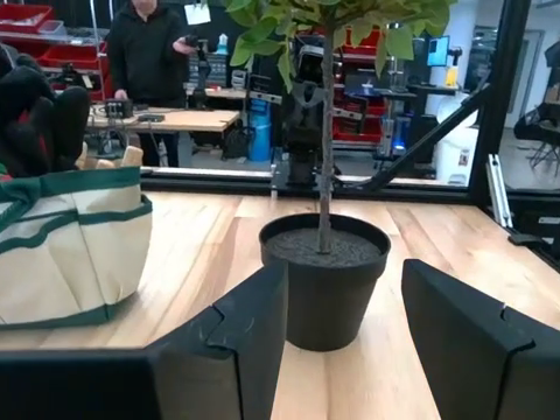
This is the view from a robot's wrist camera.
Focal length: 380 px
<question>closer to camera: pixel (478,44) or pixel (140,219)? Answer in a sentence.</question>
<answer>Between pixel (478,44) and pixel (140,219), the lens is nearest to pixel (140,219).</answer>
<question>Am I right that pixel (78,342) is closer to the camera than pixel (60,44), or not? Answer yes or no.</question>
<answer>Yes.</answer>
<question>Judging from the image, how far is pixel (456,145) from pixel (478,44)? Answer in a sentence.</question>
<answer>The estimated distance from pixel (478,44) to pixel (456,145) is 116.8cm.</answer>
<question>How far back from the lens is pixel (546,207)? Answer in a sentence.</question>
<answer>Judging by eye, pixel (546,207) is 73.0cm from the camera.</answer>
